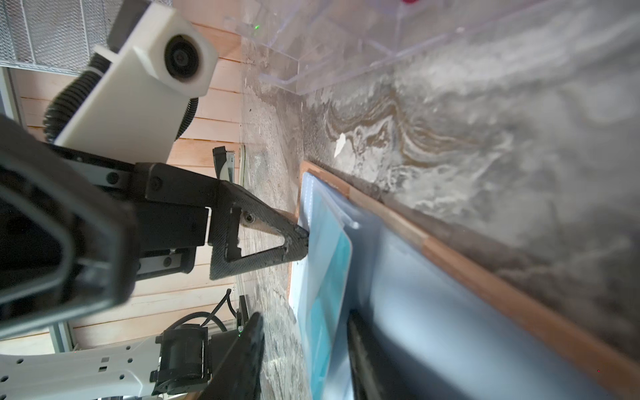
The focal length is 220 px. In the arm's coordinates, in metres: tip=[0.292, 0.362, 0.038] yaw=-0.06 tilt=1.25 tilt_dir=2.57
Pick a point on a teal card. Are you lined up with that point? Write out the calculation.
Teal card: at (329, 276)
Where the gripper would land, going straight down: (328, 318)
Gap right in the picture: about 0.000 m
Gap up in the picture: about 0.017 m
Picture right, in the arm's axes = (cos(yaw), sin(yaw)) = (cos(-0.06), sin(-0.06)) = (0.998, -0.060)
Picture up, in the arm's axes = (-sin(yaw), cos(yaw)) = (0.060, 0.998)
Move = gap right * picture right + gap up * picture up = 0.000 * (0.998, -0.060) + 0.017 * (0.060, 0.998) = (0.001, 0.017) m
Goal = tip + move = (0.292, 0.362) + (0.001, 0.017) = (0.293, 0.379) m
Distance to move = sqrt(0.001^2 + 0.017^2) = 0.017 m
Lined up (within 0.02 m)? 0.017 < 0.02, so yes
